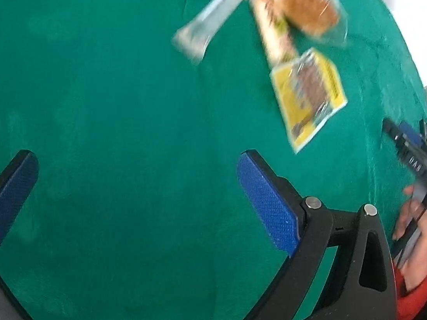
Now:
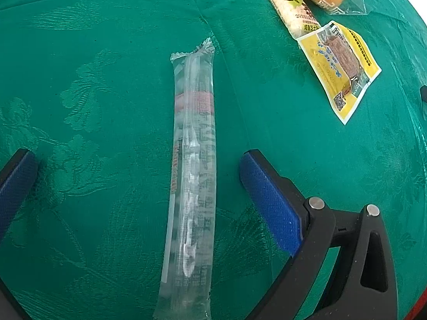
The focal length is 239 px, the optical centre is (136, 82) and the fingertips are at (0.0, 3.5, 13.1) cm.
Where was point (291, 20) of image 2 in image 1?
[271, 47]
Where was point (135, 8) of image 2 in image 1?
[125, 16]
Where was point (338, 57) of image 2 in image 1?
[306, 89]
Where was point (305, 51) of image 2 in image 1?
[276, 83]
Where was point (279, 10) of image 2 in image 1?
[262, 35]
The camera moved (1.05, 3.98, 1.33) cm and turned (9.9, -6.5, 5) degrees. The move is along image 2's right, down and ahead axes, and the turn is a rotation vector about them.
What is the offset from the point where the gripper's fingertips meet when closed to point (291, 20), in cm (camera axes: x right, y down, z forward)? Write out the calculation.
In image 1: (271, 47)
Lens distortion: too large to triangulate
Depth ~ 15.8 cm
Right of the camera ~ 12.4 cm
Down from the camera ~ -5.0 cm
Offset = (right, down, depth) - fingertips = (12.4, -5.0, 15.8) - (0.0, 3.5, 13.1) = (12.4, -8.5, 2.7) cm
Between the fingers? no
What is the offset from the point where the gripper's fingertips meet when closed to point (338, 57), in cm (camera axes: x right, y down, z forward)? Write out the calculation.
In image 1: (306, 89)
Lens distortion: too large to triangulate
Depth ~ 13.7 cm
Right of the camera ~ 15.8 cm
Down from the camera ~ -1.9 cm
Offset = (right, down, depth) - fingertips = (15.8, -1.9, 13.7) - (0.0, 3.5, 13.1) = (15.8, -5.4, 0.6) cm
Between the fingers? no
